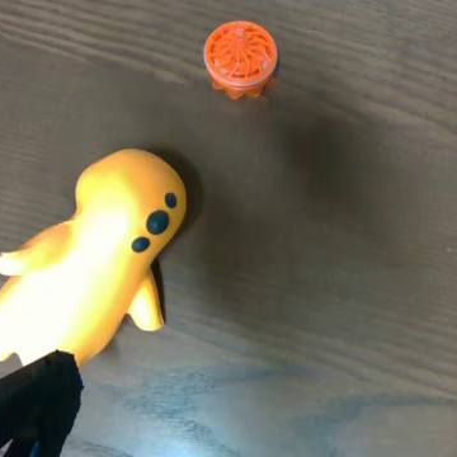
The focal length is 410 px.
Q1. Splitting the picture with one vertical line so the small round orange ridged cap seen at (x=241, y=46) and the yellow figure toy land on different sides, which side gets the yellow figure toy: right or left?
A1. left

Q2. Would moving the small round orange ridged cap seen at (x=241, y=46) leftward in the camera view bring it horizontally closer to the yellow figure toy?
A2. yes

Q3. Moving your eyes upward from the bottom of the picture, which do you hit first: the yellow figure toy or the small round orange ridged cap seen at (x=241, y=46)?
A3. the yellow figure toy

